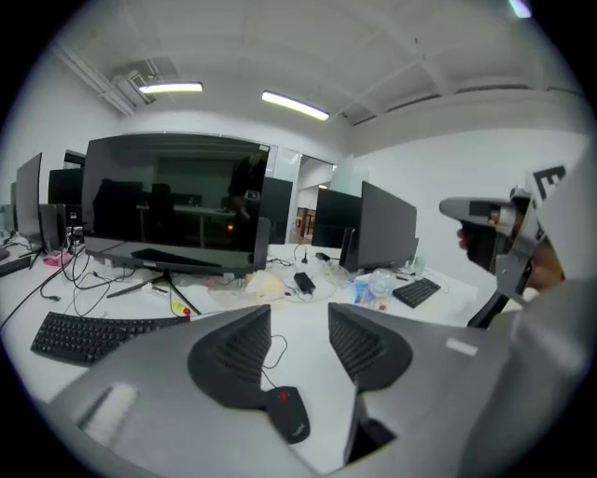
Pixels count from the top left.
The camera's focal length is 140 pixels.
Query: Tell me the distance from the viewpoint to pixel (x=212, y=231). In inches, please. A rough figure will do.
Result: approximately 13 inches
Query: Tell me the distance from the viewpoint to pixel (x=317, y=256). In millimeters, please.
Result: approximately 825 millimeters
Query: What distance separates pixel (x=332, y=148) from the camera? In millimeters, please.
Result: approximately 2899 millimeters
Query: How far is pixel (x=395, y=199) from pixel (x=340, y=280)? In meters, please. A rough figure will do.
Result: approximately 0.49 meters
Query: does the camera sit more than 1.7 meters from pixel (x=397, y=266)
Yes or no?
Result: no
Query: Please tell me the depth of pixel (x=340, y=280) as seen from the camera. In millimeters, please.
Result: approximately 647 millimeters
